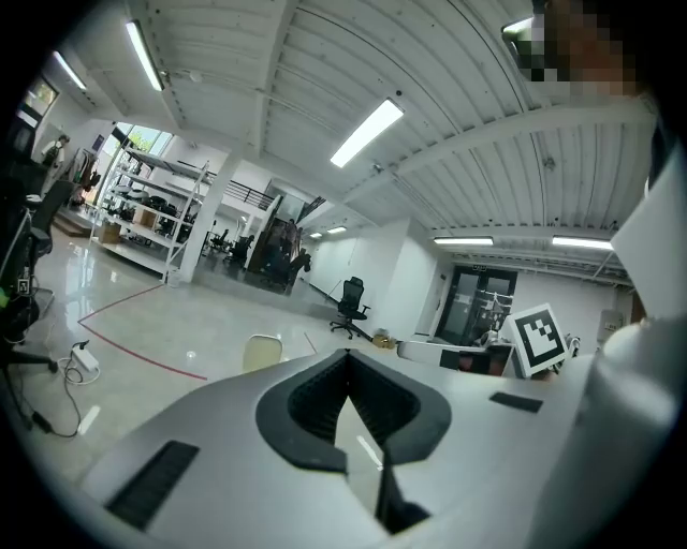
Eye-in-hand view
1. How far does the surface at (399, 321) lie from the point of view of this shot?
342.4 centimetres.
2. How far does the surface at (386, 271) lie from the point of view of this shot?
335.9 centimetres.
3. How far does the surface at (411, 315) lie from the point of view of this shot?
360.8 centimetres.
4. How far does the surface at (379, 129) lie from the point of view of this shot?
123.2 centimetres.
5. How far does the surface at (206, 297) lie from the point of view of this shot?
209.1 centimetres.
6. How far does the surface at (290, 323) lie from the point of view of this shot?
259.3 centimetres.
